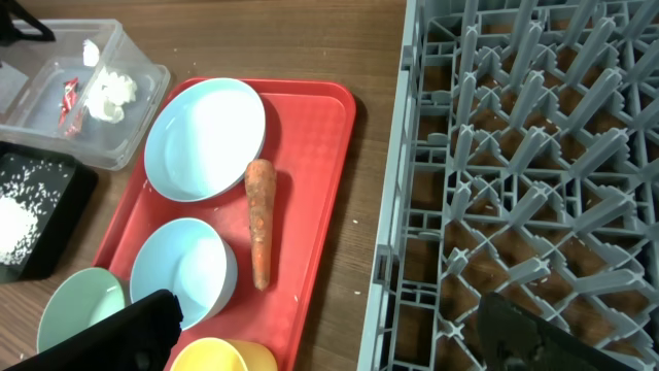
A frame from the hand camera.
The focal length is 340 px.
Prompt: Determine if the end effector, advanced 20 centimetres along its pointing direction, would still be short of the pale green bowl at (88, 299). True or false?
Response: true

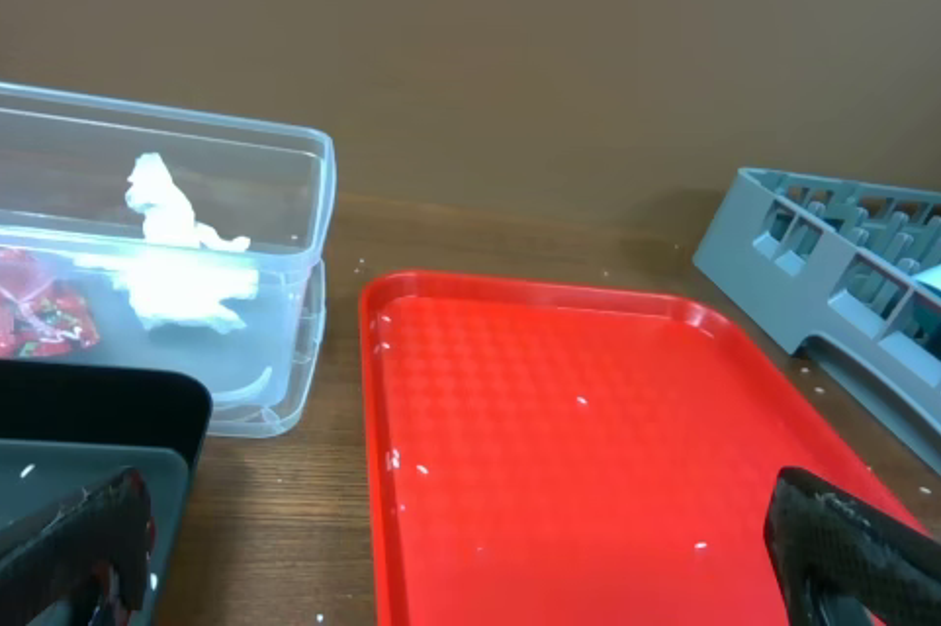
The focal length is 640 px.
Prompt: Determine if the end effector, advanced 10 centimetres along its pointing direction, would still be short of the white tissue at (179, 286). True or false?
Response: true

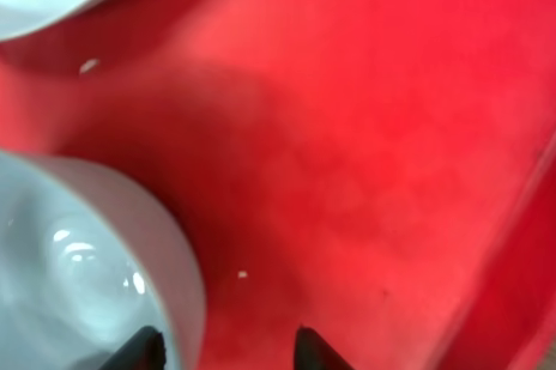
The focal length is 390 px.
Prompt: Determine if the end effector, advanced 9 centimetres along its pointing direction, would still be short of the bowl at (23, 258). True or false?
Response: false

